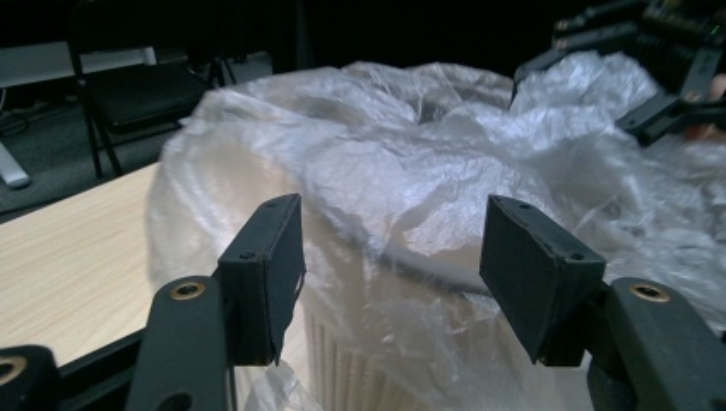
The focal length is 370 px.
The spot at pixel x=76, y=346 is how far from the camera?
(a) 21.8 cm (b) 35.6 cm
b

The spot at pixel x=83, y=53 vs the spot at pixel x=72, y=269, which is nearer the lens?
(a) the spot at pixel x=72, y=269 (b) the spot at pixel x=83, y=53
a

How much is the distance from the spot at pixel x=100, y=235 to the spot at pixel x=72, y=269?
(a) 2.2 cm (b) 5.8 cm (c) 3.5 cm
b

